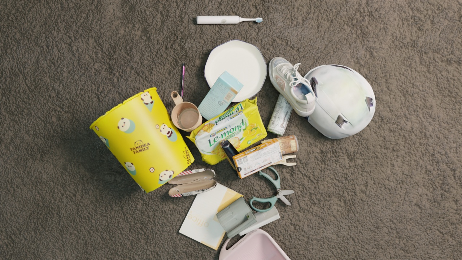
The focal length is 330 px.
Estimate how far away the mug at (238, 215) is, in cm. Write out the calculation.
Edge pixels: (222, 226), (250, 208)
Real size across the line of sight ≈ 10.9 cm
Size in pixels = √((250 − 222)² + (226 − 208)²) = 33 px
Distance = focal length × real size / size in pixels = 330 × 10.9 / 33 = 109.0 cm
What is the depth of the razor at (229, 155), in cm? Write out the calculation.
Edge pixels: (220, 141), (239, 177)
Real size across the line of sight ≈ 13.0 cm
Size in pixels = √((239 − 220)² + (177 − 141)²) = 41 px
Distance = focal length × real size / size in pixels = 330 × 13.0 / 41 = 104.6 cm
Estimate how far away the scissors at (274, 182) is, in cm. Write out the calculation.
Edge pixels: (269, 166), (269, 210)
Real size across the line of sight ≈ 14.6 cm
Size in pixels = 210 − 166 = 44 px
Distance = focal length × real size / size in pixels = 330 × 14.6 / 44 = 109.5 cm
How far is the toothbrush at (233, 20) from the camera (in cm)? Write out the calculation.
Edge pixels: (196, 20), (262, 19)
Real size across the line of sight ≈ 22.3 cm
Size in pixels = √((262 − 196)² + (20 − 19)²) = 66 px
Distance = focal length × real size / size in pixels = 330 × 22.3 / 66 = 111.5 cm
